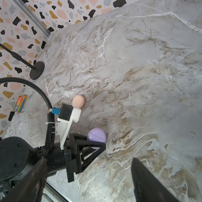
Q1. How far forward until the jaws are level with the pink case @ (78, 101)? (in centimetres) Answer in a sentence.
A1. Only counting the approach direction, the pink case @ (78, 101) is forward of the fingertip plane by 29.8 centimetres.

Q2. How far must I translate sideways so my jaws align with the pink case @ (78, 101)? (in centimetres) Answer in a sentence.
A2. The left-right offset of the pink case @ (78, 101) with respect to the end effector is 3.2 centimetres to the left.

